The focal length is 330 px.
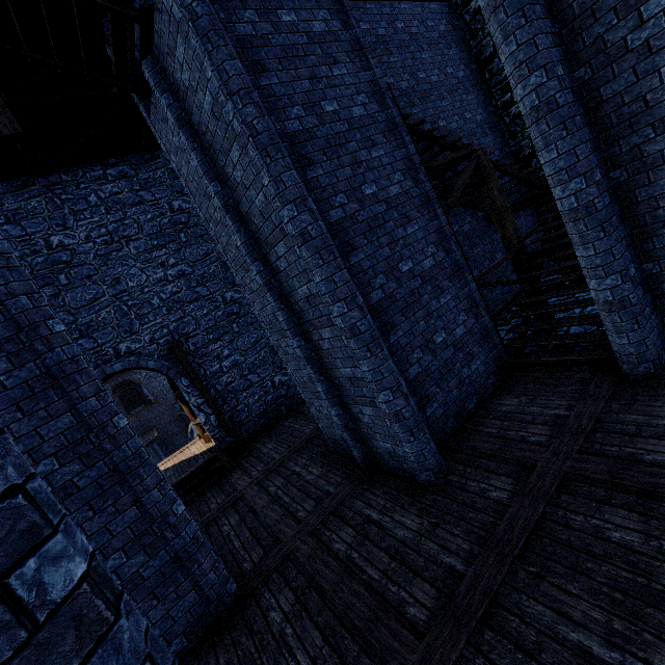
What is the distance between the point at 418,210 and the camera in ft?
21.1

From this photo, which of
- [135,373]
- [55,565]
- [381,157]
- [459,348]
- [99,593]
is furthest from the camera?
[135,373]

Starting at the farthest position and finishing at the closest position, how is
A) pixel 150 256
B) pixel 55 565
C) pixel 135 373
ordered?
pixel 135 373 > pixel 150 256 > pixel 55 565

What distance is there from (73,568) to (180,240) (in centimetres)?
1144

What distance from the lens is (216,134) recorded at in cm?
498

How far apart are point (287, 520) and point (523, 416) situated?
465 cm

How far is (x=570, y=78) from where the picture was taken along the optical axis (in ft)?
15.2

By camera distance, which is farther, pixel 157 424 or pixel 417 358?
pixel 157 424

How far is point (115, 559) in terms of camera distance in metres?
4.30

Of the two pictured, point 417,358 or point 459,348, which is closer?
point 417,358

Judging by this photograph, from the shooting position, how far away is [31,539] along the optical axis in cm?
104

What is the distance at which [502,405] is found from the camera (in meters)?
6.29

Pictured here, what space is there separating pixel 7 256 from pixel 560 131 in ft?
24.3

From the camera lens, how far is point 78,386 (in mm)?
4293

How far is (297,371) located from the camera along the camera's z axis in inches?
283

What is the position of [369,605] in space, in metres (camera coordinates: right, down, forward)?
(0.44, 3.23, 3.94)

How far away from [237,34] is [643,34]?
5.36 meters

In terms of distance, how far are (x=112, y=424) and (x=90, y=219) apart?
824 centimetres

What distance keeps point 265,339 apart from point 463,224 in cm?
763

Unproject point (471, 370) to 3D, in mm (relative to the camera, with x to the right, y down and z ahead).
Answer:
(2782, 761, 6668)

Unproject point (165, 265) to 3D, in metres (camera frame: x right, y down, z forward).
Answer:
(-5.38, -2.16, 10.73)

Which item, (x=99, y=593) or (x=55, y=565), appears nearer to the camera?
(x=55, y=565)

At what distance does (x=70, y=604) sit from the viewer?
106 centimetres
